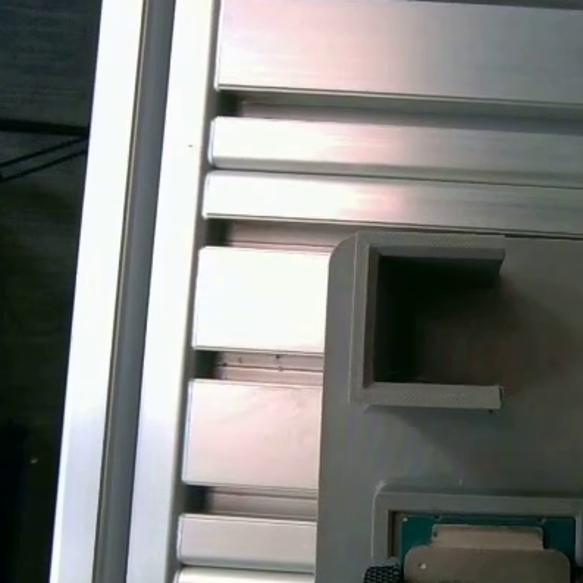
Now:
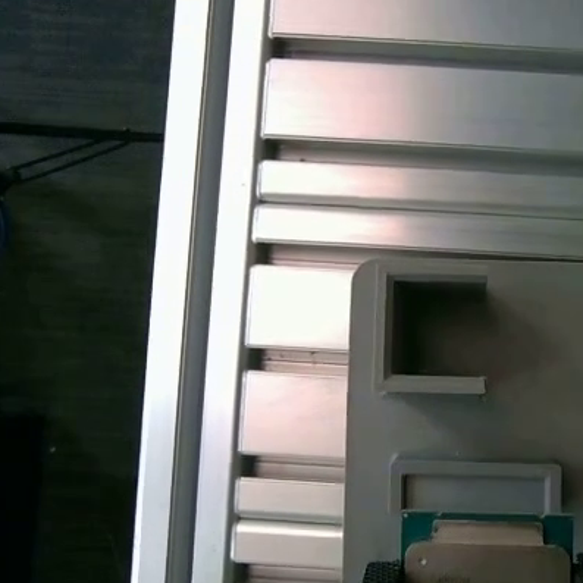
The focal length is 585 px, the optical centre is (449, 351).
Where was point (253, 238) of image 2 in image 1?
[204, 213]
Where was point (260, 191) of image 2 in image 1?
[213, 155]
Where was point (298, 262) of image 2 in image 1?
[263, 244]
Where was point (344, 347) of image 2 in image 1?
[319, 349]
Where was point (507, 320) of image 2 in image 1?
[524, 315]
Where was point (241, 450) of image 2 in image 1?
[186, 478]
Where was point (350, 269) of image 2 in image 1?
[327, 251]
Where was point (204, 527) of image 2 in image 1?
[138, 578]
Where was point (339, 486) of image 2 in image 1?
[311, 525]
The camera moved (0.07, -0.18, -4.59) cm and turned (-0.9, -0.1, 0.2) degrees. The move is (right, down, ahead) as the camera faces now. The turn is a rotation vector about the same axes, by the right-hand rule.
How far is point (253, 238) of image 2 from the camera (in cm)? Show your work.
Same point in image 1: (204, 213)
Lens distortion: small
With the camera's turn undone = (204, 213) rotated by (0.9, 0.1, -0.2) degrees = (204, 204)
Disparity in x = 204 - 253 = -49 px
Pixels from centre = 204 - 449 = -245 px
Depth = (focal length * move right - pixels from centre * move ahead) / disparity = (585 * 0.07 - (-245) * (-4.59)) / (-49) = (40.95 - 1124.55) / (-49) = -1083.6 / (-49) = 22.1 cm
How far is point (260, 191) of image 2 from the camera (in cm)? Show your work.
Same point in image 1: (213, 155)
Lens distortion: small
With the camera's turn undone = (213, 155) rotated by (0.9, 0.1, -0.2) degrees = (212, 146)
Disparity in x = 212 - 260 = -48 px
Pixels from centre = 212 - 449 = -237 px
Depth = (focal length * move right - pixels from centre * move ahead) / disparity = (585 * 0.07 - (-237) * (-4.59)) / (-48) = (40.95 - 1087.83) / (-48) = -1046.88 / (-48) = 21.8 cm
